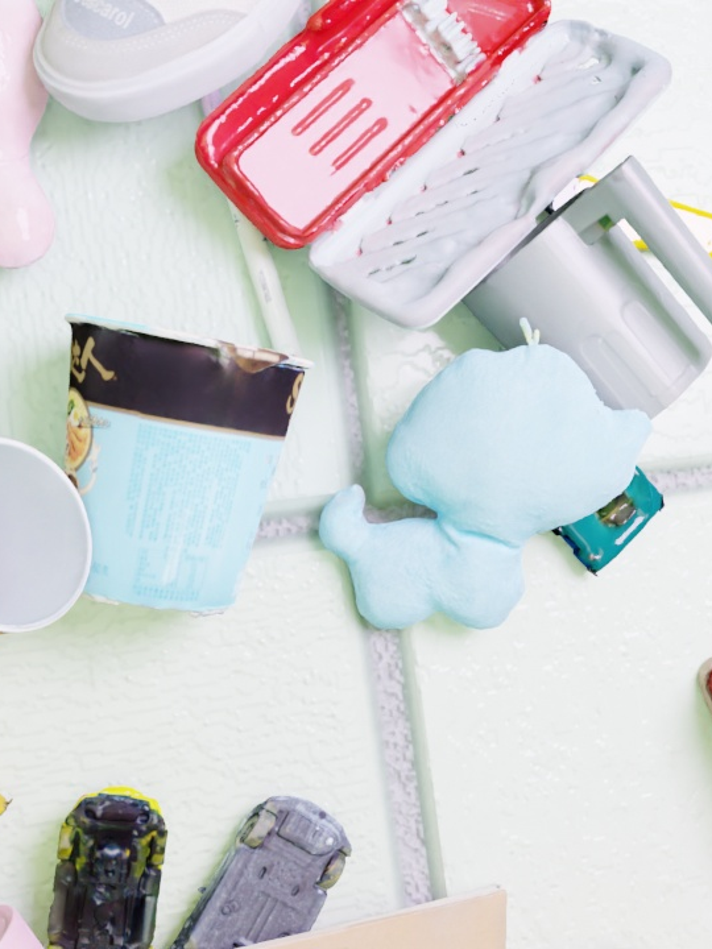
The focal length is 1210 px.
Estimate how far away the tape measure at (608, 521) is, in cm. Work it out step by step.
Opposite edges: (573, 553), (654, 483)
Physical size: about 5.6 cm
Apparent size = sqrt((654 - 573)^2 + (553 - 483)^2) = 107 px
Depth = focal length * physical size / apparent size = 1210 * 5.6 / 107 = 63.3 cm
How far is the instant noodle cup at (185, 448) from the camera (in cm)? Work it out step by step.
Opposite edges: (185, 338), (185, 610)
Physical size: about 12.2 cm
Apparent size = 610 - 338 = 272 px
Depth = focal length * physical size / apparent size = 1210 * 12.2 / 272 = 54.3 cm
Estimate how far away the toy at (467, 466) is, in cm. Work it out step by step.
Opposite edges: (582, 371), (359, 614)
Physical size: about 15.8 cm
Apparent size = sqrt((582 - 359)^2 + (614 - 371)^2) = 330 px
Depth = focal length * physical size / apparent size = 1210 * 15.8 / 330 = 57.9 cm
